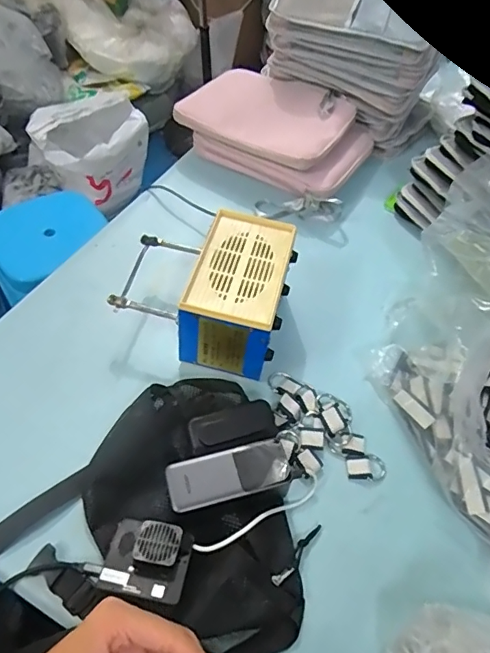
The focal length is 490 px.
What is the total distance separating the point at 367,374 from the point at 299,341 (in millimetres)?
102

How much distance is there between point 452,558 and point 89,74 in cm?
210.0

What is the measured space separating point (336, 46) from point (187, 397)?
70.7cm

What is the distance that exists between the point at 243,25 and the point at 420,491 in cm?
249.4

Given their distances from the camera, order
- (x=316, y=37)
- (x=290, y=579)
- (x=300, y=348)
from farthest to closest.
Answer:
1. (x=316, y=37)
2. (x=300, y=348)
3. (x=290, y=579)

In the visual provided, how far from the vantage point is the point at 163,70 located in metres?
2.036

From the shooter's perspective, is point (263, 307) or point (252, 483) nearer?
point (252, 483)

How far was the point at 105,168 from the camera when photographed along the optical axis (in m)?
1.615

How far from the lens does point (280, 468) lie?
52.3 cm

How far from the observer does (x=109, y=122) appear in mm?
1651

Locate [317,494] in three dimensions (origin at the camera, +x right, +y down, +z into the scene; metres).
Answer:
(0.083, 0.193, 0.562)

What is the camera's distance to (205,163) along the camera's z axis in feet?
2.918

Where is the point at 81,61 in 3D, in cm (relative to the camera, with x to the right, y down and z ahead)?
(-67.2, -109.2, 200.8)

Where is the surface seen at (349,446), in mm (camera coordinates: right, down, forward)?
(128, 148, 600)

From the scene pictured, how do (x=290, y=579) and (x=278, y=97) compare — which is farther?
(x=278, y=97)

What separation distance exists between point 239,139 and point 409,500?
2.114 feet

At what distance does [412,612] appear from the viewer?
49.3cm

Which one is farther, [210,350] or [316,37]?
[316,37]

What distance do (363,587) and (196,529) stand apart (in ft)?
0.601

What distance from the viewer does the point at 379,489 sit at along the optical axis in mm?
573

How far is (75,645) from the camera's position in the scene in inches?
12.21

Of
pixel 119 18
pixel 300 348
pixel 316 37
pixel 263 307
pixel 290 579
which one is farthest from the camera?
pixel 119 18

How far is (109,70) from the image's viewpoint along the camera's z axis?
77.63 inches
